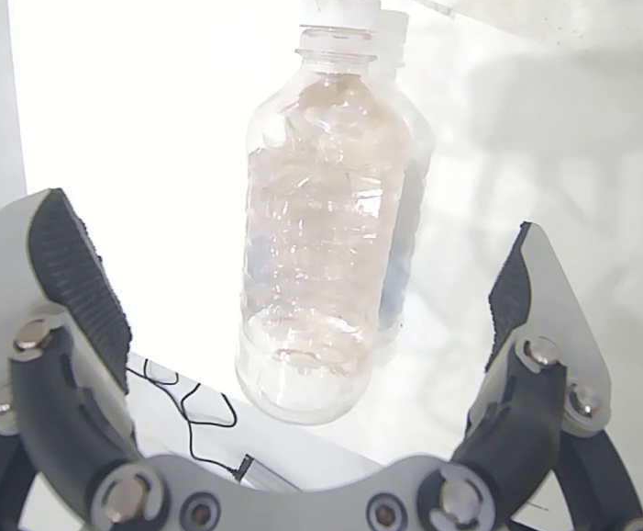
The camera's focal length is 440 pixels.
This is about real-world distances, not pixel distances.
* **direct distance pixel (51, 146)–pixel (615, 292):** 12.9 in
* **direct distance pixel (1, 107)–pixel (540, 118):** 54.0 in
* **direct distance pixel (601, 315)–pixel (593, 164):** 2.7 in
